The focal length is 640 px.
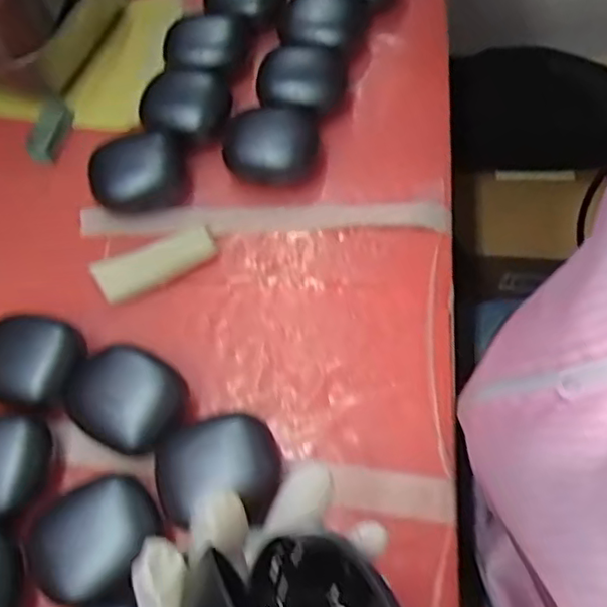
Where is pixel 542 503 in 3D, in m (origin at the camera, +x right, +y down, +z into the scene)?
(0.075, 0.063, 0.202)

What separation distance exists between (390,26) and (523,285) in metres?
0.30

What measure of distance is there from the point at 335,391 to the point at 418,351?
49 mm

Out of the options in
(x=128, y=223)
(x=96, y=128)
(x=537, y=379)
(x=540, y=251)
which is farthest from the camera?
(x=540, y=251)

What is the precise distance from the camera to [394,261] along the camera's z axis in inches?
14.20

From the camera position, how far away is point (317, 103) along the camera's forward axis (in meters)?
0.40

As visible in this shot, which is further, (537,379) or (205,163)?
(205,163)

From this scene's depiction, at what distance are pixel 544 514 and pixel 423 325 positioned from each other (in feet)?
0.51

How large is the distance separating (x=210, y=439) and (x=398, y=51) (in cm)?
29.7

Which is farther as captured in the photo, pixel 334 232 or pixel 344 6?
pixel 344 6

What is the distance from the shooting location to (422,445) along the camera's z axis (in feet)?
1.04

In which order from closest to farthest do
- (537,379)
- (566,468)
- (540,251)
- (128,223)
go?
(566,468) → (537,379) → (128,223) → (540,251)

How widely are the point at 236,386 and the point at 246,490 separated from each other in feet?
0.19

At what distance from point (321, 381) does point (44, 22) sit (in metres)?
0.30

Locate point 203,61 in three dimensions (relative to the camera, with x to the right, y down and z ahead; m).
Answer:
(-0.064, -0.156, 0.414)

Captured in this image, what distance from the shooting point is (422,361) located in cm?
33.5

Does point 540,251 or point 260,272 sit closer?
point 260,272

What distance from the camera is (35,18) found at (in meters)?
0.41

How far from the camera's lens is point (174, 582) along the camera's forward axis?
19.2cm

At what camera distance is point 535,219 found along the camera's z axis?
607mm

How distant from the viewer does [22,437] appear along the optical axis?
12.19 inches

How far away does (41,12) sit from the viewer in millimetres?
415

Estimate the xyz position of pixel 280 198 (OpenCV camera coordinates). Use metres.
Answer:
(-0.014, -0.063, 0.385)
